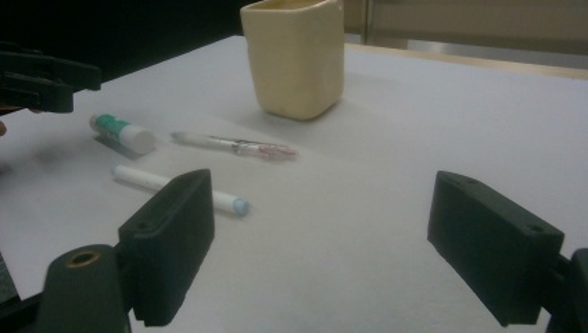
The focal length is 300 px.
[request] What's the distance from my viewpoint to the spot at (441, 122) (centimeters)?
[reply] 30.2 cm
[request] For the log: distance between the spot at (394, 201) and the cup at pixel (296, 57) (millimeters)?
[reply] 154 mm
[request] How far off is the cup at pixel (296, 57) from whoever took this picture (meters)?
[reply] 0.275 m
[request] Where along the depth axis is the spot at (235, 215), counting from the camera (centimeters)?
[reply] 22.6 cm
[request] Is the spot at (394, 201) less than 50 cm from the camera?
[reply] yep
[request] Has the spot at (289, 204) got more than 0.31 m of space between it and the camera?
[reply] nope
